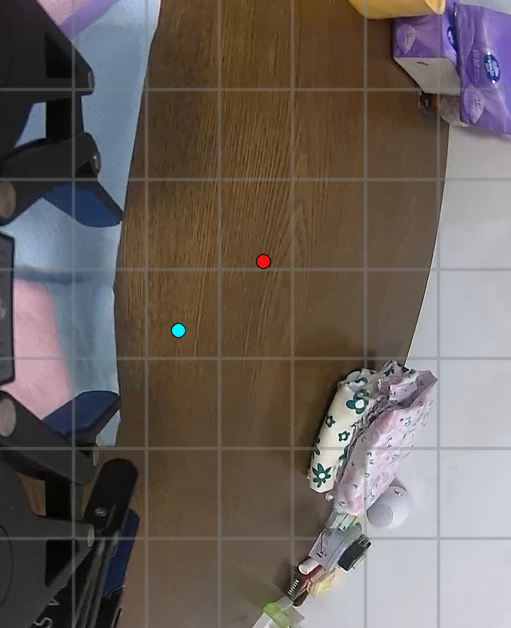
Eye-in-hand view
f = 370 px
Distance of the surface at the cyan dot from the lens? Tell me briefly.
It's 23.9 centimetres away.
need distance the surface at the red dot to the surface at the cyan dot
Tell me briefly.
Best guess: 8.3 centimetres.
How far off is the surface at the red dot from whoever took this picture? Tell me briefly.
About 27.3 centimetres.
